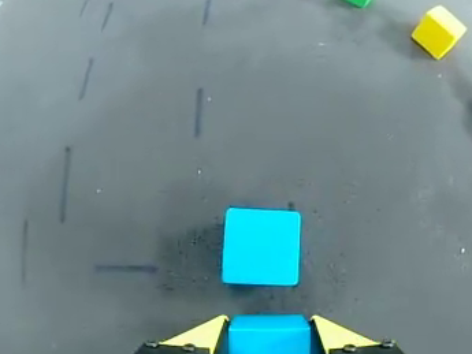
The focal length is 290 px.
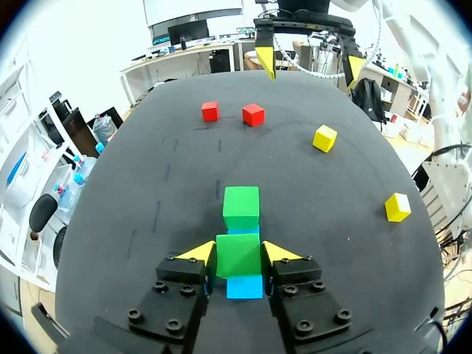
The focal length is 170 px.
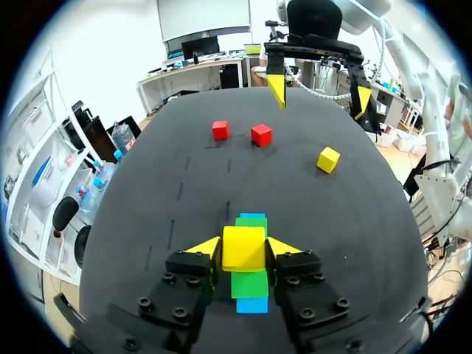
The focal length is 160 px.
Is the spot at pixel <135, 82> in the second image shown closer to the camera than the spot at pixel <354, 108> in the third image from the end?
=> no
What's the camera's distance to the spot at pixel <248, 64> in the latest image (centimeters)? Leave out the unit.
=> 190.8
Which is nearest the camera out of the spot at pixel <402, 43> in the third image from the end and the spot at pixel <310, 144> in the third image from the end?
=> spot at pixel <310, 144> in the third image from the end
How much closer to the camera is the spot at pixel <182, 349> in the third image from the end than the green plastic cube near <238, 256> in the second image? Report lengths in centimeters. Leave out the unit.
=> 2.6
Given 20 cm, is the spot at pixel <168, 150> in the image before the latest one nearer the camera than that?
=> no
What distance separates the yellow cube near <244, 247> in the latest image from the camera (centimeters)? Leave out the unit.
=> 10.3
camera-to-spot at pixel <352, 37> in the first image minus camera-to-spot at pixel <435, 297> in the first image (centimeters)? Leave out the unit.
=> 5.4
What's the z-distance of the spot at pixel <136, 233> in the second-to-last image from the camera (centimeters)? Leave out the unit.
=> 19.1
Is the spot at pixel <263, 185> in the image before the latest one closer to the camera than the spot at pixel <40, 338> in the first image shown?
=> no
